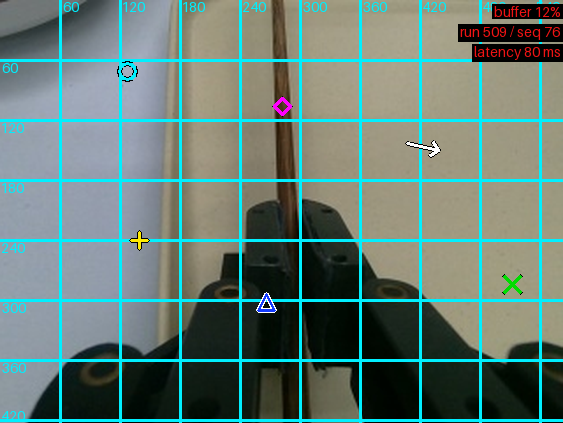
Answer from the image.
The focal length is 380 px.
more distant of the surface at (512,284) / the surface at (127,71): The surface at (127,71).
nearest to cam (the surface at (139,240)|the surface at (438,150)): The surface at (139,240).
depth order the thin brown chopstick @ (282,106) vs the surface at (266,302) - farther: The thin brown chopstick @ (282,106).
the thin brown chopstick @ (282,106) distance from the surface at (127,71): 71mm.
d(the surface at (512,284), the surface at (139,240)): 118mm.
